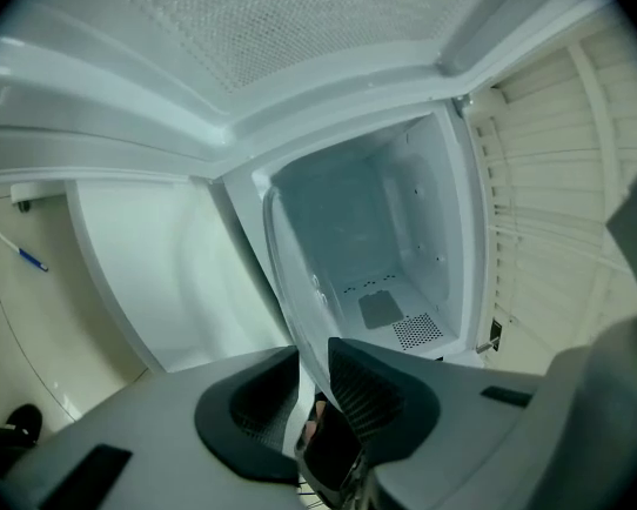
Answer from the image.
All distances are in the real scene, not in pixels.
**Question:** Based on this photo, what's the distance between pixel x=339, y=170 and pixel x=394, y=201? Reply in plain English.
**Answer:** 13.7cm

**Question:** Based on this photo, what's the distance between pixel x=261, y=98 and pixel x=451, y=155? Reply in plain English.
**Answer:** 17.0cm

**Question:** Based on this photo, what's the distance between pixel x=393, y=253 and pixel x=205, y=232? Reply in plain English.
**Answer:** 41.2cm

**Question:** the depth at pixel x=339, y=170? Reply in plain English.
**Answer:** About 37.2cm.

**Question:** Pixel x=394, y=201 is how far from the camera? Reply in plain English.
**Answer:** It's about 35.7cm away.

